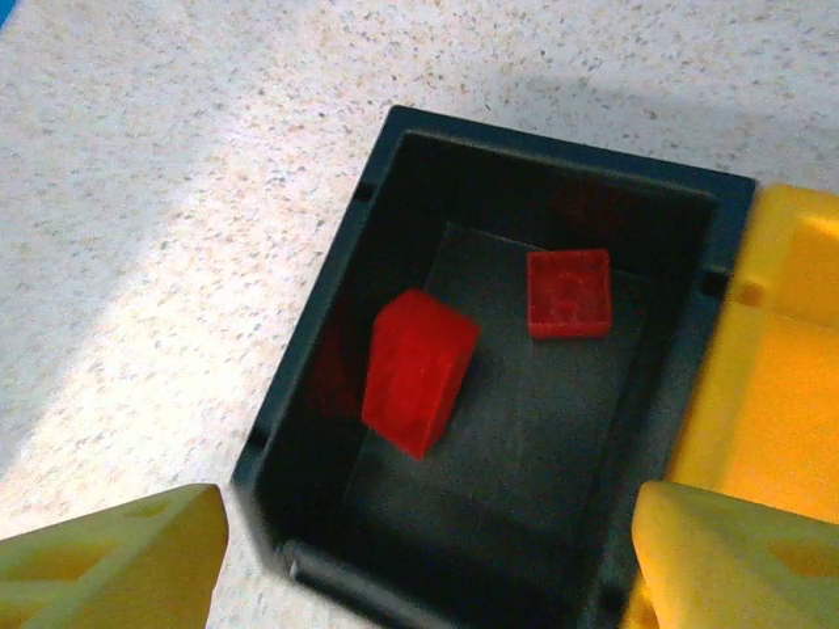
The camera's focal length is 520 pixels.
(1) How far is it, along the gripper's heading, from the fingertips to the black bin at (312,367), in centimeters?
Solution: Approx. 7.9 centimeters.
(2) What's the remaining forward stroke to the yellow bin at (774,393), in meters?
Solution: Approx. 0.097 meters.
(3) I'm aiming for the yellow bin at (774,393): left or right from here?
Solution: Right.
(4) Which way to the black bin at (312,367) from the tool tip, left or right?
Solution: Left.
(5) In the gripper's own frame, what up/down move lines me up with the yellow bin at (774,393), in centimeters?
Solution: Down: 4.1 centimeters.
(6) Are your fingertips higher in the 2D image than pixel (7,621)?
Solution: Yes.
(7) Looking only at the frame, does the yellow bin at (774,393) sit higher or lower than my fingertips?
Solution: Higher.
